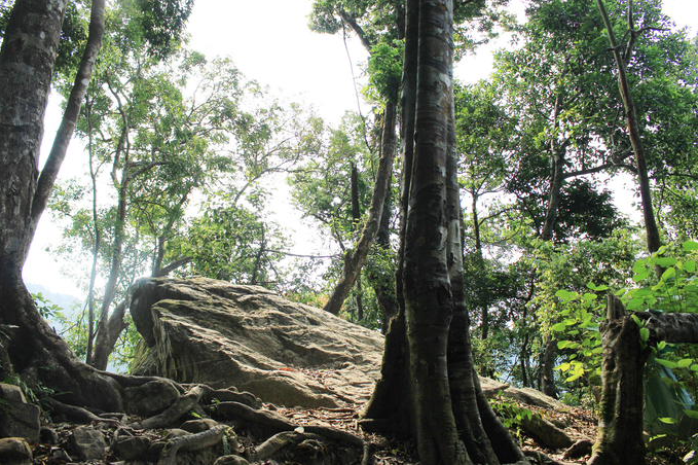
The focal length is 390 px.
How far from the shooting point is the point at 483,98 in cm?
1507

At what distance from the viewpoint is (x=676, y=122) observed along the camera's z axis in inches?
478

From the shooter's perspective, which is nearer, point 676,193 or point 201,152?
point 676,193

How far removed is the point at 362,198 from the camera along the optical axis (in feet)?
57.4

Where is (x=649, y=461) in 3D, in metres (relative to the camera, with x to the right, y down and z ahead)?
(2.44, 1.86, 3.20)

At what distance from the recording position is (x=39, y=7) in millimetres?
4340

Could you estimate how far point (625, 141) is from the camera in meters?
13.1

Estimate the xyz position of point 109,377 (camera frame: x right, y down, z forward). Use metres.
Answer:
(-2.25, 1.36, 3.68)

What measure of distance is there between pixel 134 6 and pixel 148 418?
9014 millimetres

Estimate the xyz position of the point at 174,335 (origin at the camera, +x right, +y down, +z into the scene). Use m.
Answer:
(-2.33, 1.38, 5.24)

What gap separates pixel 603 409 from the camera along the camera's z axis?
3.07 metres

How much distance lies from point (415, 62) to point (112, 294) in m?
13.8

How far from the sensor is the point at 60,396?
3.35m

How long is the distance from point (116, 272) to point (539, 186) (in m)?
16.8

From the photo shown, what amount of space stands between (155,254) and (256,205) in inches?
253

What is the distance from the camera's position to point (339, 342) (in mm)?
6893

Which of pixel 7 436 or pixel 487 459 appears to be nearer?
pixel 7 436

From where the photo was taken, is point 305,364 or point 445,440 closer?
point 445,440

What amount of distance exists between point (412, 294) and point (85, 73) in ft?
19.5

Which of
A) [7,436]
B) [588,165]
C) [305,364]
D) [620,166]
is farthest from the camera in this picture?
[588,165]

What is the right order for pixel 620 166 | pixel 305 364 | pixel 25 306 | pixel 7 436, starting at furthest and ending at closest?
pixel 620 166 > pixel 305 364 > pixel 25 306 > pixel 7 436

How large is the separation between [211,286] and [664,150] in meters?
14.1

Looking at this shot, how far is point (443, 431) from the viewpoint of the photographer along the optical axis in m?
3.09
